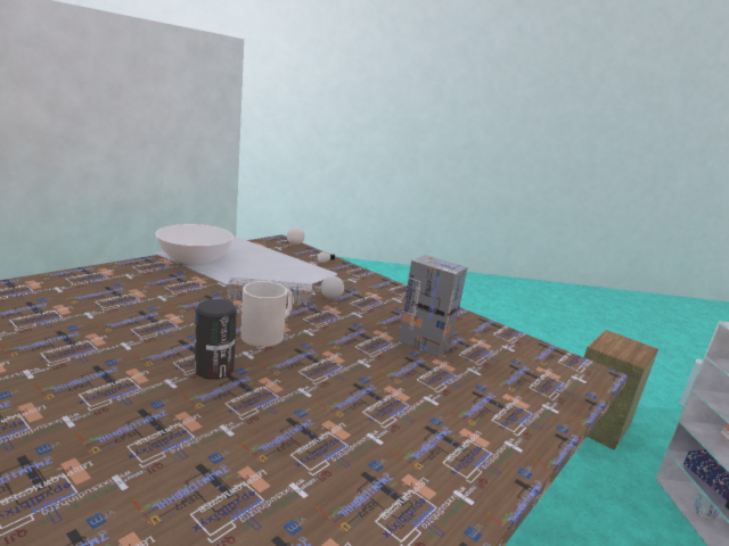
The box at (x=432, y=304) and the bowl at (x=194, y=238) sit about 0.758 m from each other.
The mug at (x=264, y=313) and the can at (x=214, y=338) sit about 0.145 m from each other.
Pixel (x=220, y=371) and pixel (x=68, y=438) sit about 0.233 m from each other.
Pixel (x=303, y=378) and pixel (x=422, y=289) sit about 0.294 m from each other.
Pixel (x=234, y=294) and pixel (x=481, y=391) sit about 0.582 m from each other.
